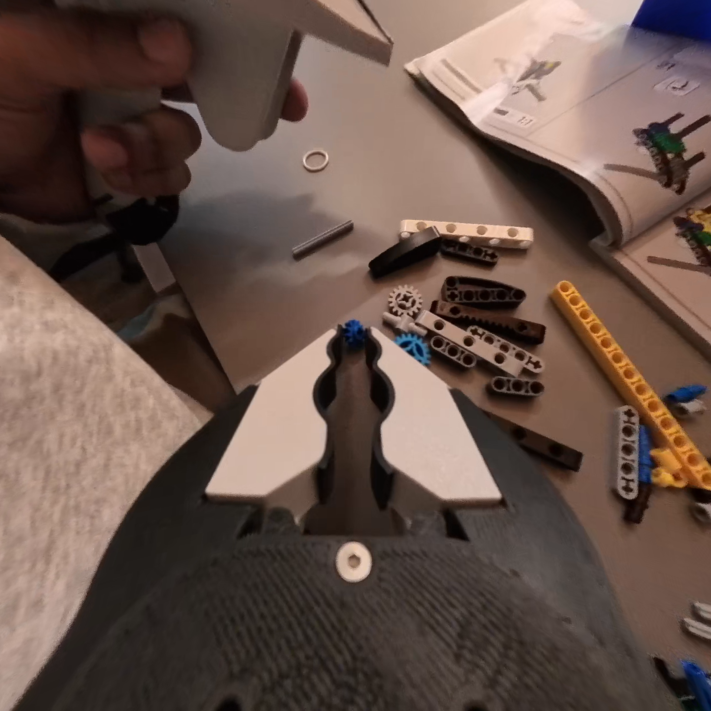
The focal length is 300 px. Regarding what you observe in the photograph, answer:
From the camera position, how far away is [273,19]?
0.099 meters

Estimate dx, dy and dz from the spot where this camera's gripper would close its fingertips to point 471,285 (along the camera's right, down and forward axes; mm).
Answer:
(61, -23, 4)

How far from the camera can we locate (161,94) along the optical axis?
14.0cm

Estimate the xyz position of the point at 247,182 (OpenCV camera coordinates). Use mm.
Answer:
(-69, -111, 192)

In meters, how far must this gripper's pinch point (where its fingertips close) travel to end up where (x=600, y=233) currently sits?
0.145

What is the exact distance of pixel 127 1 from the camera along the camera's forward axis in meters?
0.099

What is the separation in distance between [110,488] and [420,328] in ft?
0.465

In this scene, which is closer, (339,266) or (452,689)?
(452,689)

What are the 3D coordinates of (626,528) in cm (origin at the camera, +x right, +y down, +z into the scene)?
(11.4, 7.3, 12.5)

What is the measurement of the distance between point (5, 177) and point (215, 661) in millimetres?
200

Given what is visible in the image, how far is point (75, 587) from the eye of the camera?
0.093 m

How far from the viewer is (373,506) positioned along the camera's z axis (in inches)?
5.30

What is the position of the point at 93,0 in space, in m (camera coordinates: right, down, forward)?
(-0.087, -0.119, 0.100)

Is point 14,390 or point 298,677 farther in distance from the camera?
point 14,390

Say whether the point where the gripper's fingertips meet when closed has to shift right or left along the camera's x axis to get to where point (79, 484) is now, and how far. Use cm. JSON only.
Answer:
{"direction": "left", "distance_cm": 9.6}

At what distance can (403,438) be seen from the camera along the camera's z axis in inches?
3.03

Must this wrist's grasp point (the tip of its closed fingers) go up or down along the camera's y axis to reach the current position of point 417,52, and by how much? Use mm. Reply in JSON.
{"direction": "up", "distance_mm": 202}

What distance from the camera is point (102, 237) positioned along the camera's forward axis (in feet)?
0.599

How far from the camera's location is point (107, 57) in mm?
102

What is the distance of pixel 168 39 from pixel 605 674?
0.611ft

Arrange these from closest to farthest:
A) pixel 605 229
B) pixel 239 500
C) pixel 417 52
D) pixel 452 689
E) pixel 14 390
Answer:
pixel 452 689 → pixel 239 500 → pixel 14 390 → pixel 605 229 → pixel 417 52

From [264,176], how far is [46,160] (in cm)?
10.3

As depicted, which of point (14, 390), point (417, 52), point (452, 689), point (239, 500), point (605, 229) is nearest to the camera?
point (452, 689)

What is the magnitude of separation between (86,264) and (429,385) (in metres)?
0.224

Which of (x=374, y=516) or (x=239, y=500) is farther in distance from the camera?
(x=374, y=516)

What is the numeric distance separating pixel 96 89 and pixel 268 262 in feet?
0.304

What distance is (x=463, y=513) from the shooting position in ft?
0.199
